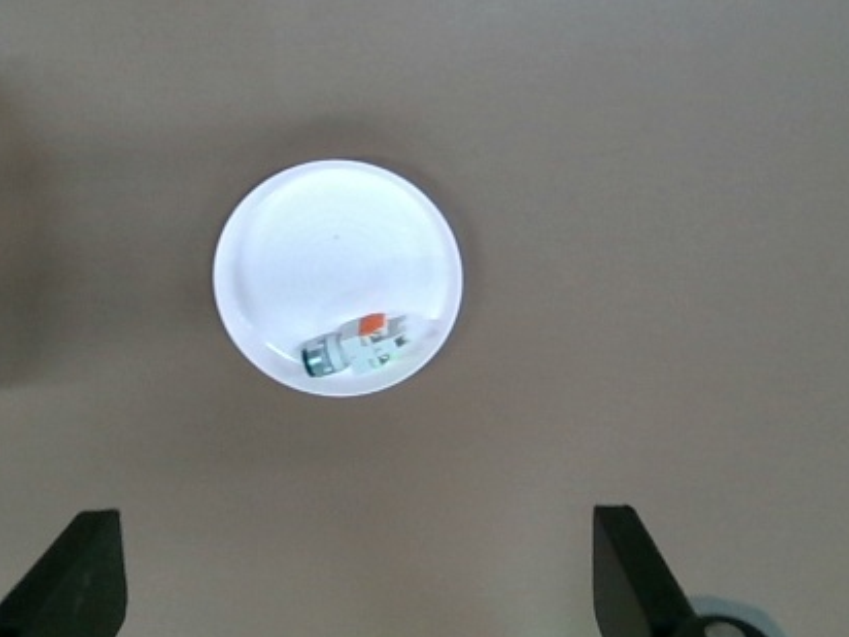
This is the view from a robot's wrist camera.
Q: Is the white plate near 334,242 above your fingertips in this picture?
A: Yes.
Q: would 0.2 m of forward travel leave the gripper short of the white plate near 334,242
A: Yes
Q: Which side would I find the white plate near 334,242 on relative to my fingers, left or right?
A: I'm going with left.
